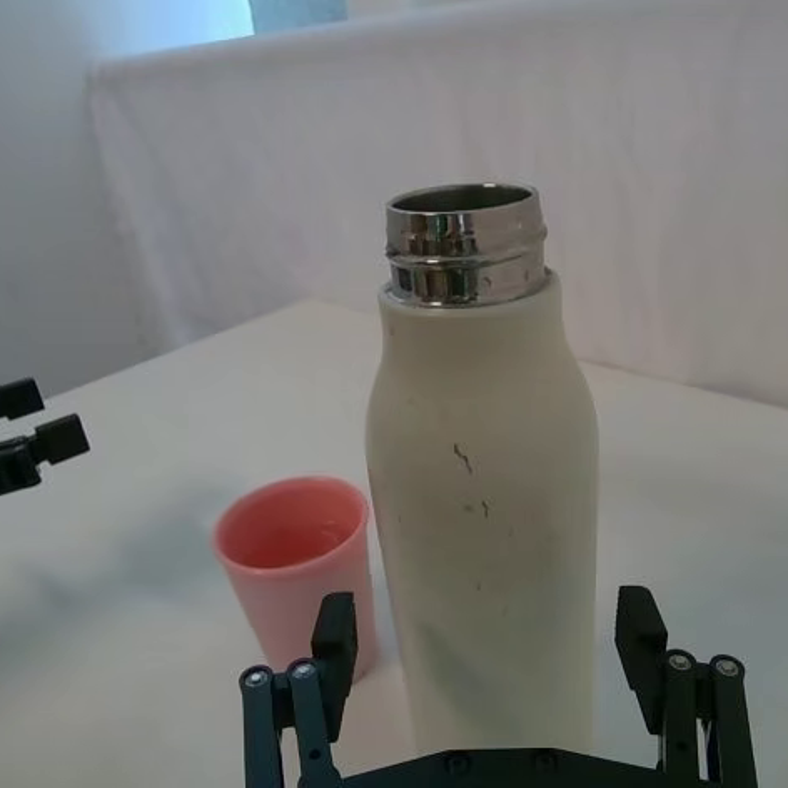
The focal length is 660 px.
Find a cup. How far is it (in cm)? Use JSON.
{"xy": [291, 538], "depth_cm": 32.1}
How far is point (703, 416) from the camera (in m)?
0.503
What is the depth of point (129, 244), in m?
0.994
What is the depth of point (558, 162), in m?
0.526
